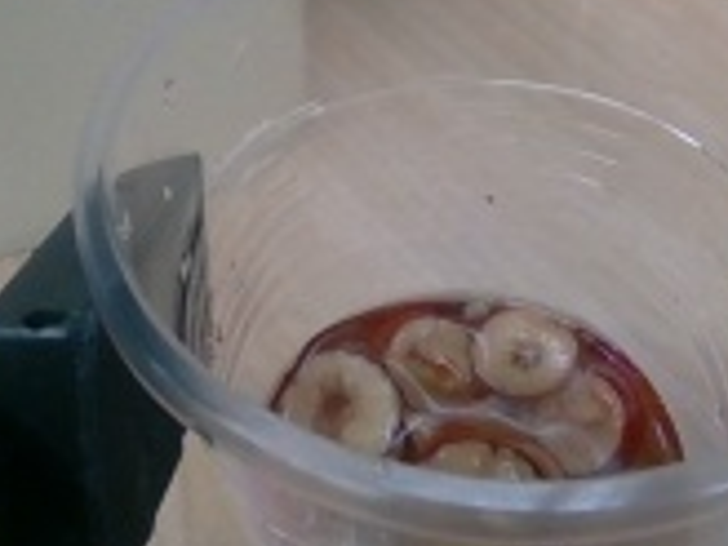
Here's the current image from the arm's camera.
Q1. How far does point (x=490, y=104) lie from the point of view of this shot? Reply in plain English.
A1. Close to 135mm.

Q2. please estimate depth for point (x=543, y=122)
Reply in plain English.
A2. 136mm or so.

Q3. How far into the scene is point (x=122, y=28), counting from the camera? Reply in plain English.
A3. The depth is 166mm.

